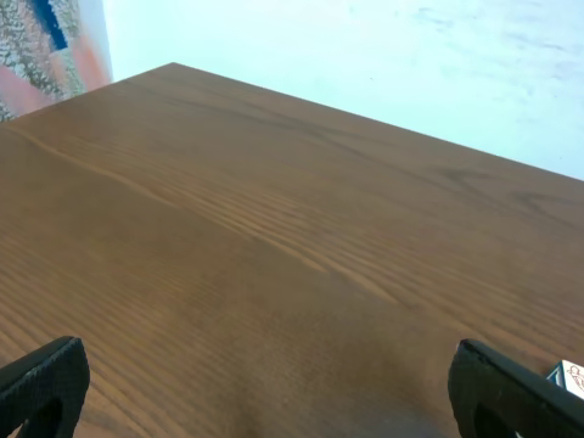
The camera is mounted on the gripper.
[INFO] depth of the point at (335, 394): 25.7 cm.
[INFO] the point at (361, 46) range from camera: 61.4 cm.
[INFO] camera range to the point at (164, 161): 45.2 cm.
